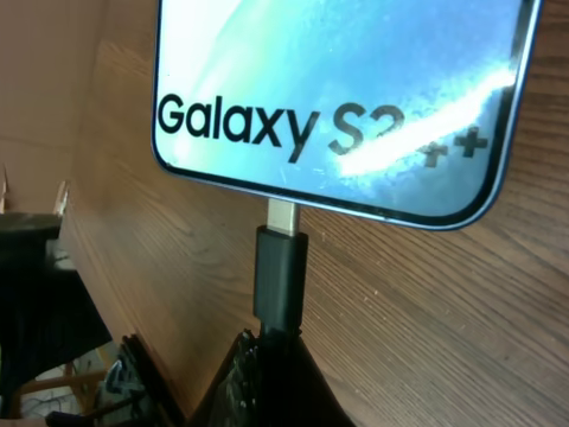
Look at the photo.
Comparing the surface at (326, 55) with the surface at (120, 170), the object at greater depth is the surface at (120, 170).
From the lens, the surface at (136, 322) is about five hundred fifty-one millimetres away.
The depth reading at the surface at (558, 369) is two hundred thirteen millimetres.
